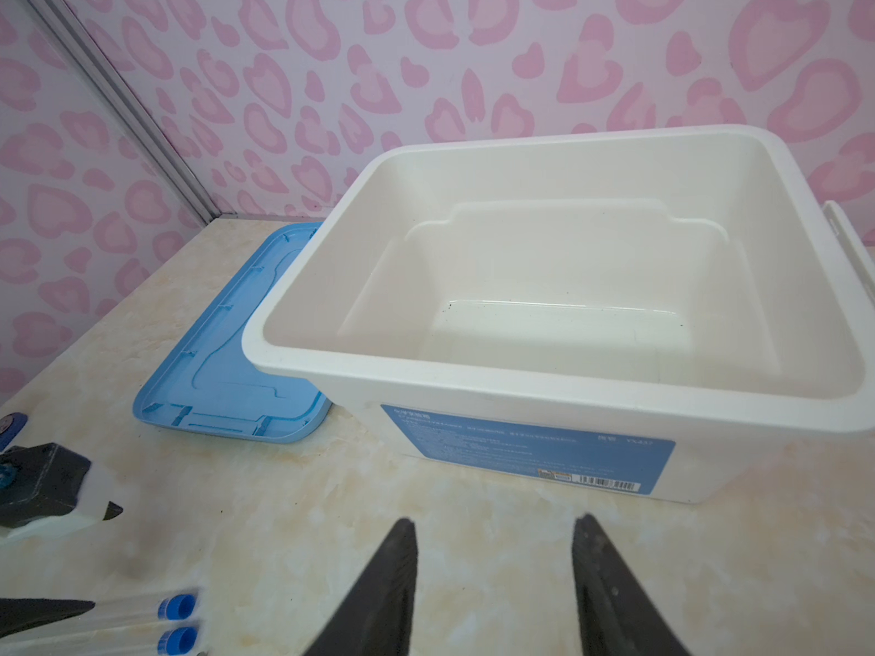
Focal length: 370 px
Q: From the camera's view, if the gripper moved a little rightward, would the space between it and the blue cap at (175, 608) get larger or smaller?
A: larger
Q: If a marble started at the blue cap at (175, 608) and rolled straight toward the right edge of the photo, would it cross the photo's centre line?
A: yes
